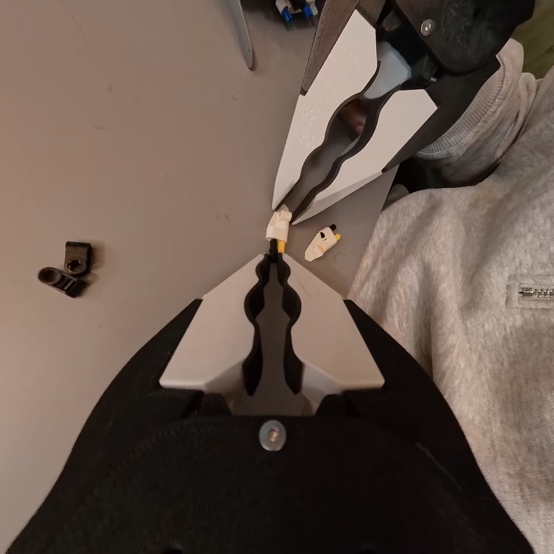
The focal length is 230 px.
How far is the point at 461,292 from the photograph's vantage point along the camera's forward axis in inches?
7.16

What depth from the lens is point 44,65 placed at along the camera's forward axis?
4.34 inches

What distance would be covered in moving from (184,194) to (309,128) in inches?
3.19

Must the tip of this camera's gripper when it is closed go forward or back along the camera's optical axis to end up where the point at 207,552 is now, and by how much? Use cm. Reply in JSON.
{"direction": "back", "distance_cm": 11.6}

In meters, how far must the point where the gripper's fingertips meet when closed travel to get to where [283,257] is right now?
0.03

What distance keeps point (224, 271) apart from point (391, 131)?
12.6 centimetres

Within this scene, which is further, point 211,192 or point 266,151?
point 266,151

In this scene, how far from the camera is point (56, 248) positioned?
0.10 metres

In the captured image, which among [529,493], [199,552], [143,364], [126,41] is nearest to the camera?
[199,552]

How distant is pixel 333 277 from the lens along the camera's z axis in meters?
0.18

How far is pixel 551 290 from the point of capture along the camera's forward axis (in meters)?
0.15

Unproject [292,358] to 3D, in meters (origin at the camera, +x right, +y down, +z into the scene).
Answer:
(0.005, 0.026, 0.075)

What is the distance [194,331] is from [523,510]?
164mm

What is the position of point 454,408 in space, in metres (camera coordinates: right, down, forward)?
(0.101, 0.075, 0.133)

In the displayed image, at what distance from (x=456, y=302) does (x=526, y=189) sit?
4.80 inches

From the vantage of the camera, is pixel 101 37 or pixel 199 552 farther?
pixel 101 37

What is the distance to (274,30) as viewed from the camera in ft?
0.61

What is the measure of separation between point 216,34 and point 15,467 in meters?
0.26

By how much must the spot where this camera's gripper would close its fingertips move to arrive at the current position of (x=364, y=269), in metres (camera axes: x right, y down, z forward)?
(0.079, 0.008, 0.056)

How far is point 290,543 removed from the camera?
0.04 meters

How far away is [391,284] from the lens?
191mm

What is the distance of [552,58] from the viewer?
2699 millimetres

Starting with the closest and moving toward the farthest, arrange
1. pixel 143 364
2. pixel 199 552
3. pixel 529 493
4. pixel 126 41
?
pixel 199 552 < pixel 143 364 < pixel 529 493 < pixel 126 41

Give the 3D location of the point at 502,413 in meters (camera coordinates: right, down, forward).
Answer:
(0.126, 0.076, 0.130)

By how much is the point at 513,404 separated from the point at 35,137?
277 millimetres

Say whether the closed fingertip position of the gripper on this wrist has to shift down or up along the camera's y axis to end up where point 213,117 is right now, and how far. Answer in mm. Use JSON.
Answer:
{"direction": "up", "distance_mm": 89}

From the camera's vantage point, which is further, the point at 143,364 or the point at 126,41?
the point at 126,41
